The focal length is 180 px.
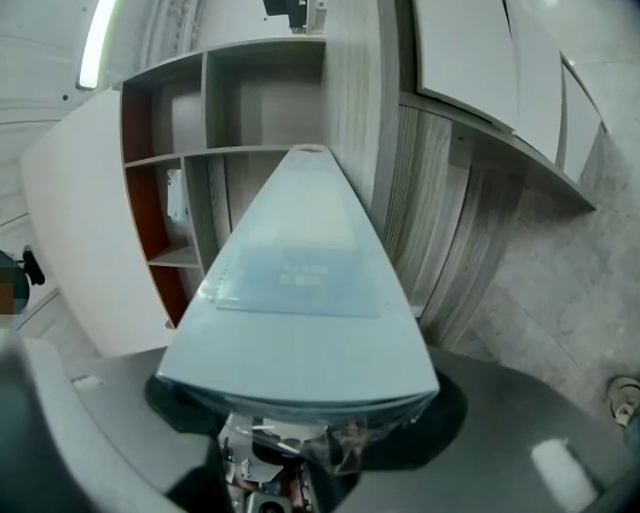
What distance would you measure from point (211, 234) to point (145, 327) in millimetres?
834

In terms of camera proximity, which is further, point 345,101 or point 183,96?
point 183,96

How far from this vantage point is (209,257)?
0.51m

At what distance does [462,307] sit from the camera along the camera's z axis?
48.1 cm

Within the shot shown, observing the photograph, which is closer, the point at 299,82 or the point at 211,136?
the point at 211,136

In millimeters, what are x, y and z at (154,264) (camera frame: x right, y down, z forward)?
(-517, 33, 446)

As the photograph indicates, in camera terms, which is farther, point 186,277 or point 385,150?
point 186,277

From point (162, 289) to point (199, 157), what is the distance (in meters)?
0.47

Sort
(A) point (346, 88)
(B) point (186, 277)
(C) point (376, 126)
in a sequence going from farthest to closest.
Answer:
(B) point (186, 277), (A) point (346, 88), (C) point (376, 126)

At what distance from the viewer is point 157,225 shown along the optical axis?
0.48 metres

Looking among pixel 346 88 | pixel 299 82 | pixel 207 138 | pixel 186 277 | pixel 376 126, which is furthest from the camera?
pixel 186 277

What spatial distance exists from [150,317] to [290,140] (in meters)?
1.07

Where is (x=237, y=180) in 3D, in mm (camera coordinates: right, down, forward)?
(-242, -223, 481)

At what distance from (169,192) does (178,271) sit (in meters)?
0.35

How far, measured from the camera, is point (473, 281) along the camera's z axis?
441 mm

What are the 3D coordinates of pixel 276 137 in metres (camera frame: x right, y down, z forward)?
(-0.117, -0.331, 0.438)

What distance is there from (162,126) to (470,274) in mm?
1027

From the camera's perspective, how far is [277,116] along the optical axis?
0.41 m

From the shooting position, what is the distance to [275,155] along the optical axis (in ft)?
1.51

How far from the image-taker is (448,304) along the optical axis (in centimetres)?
53.8

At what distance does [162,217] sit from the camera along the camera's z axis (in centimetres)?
50.0

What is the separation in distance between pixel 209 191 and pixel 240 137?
0.18m

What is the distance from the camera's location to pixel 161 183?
1.473 feet
